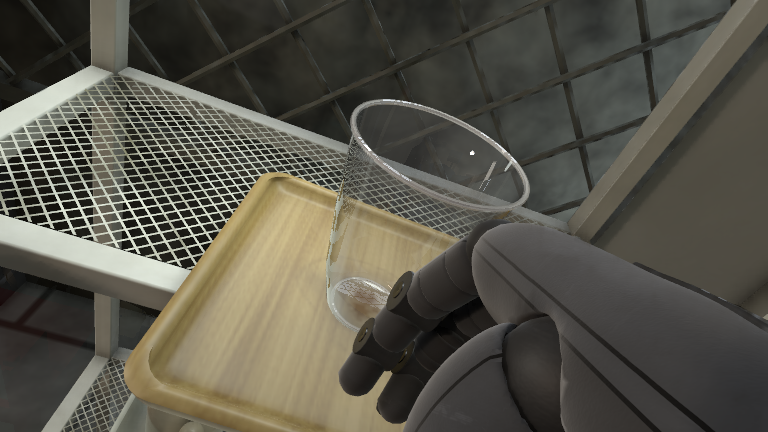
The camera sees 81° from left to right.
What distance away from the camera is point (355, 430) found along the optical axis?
219 millimetres

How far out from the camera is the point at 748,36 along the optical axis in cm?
36.0

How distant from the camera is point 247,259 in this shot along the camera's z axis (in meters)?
0.280

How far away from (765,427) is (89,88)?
0.453 m

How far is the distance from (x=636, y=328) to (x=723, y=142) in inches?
19.20

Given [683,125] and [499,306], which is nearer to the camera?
[499,306]

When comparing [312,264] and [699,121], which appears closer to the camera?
[312,264]

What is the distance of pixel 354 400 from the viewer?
0.231m

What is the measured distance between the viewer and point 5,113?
1.035ft

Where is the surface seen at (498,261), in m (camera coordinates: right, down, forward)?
(0.028, 0.011, 0.110)

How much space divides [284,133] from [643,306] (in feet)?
1.308

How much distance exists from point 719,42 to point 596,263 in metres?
0.391

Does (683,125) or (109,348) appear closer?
(683,125)

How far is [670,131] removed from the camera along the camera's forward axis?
40.8 cm

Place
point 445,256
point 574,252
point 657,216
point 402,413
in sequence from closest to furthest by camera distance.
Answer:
point 574,252 → point 445,256 → point 402,413 → point 657,216

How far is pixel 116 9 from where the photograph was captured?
14.83 inches

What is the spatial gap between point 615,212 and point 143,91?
50.1 centimetres

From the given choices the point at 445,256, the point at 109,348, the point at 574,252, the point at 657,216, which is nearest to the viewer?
the point at 574,252

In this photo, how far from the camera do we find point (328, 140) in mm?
450

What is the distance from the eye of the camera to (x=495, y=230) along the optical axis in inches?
4.97

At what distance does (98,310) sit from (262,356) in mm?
480

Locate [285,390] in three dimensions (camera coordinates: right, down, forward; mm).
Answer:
(-48, 86, 222)

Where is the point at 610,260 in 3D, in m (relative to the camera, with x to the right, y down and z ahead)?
(0.046, 0.009, 0.091)
